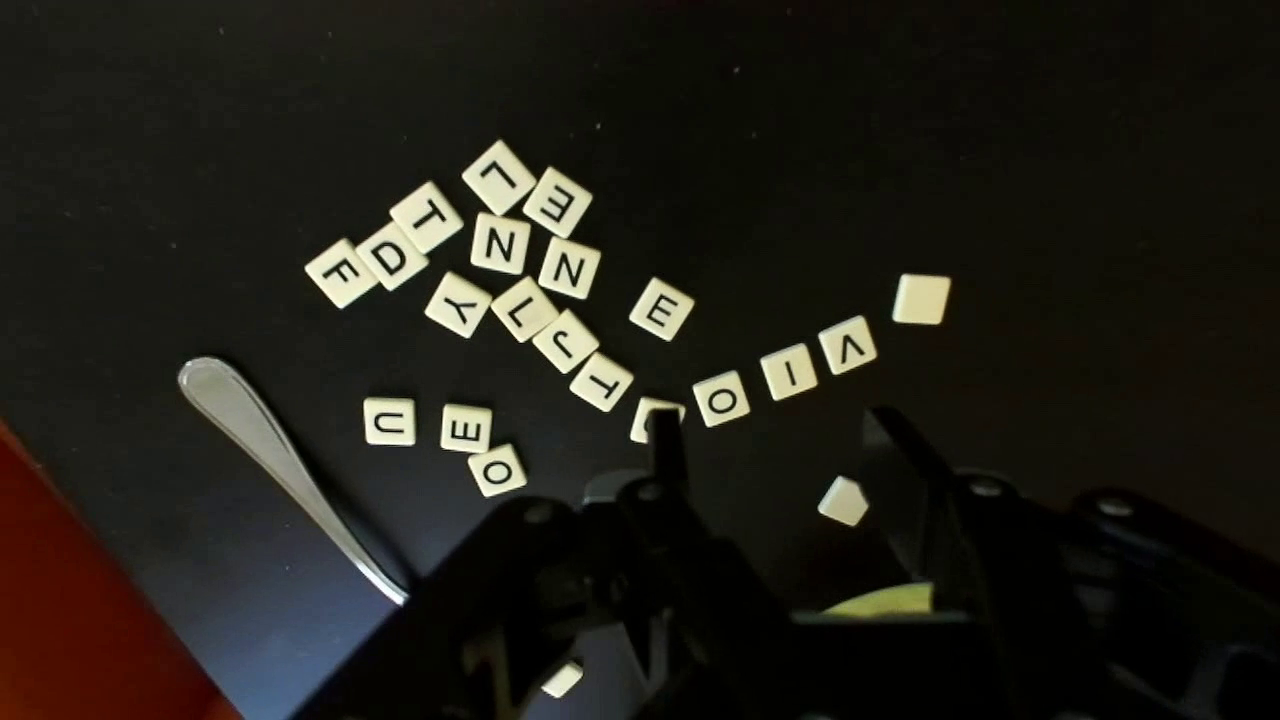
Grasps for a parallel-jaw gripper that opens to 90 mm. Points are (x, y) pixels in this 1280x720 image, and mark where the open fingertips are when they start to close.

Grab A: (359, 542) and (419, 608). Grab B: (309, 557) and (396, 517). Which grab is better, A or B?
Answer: B

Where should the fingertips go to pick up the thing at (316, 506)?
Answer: [[320, 550], [380, 518]]

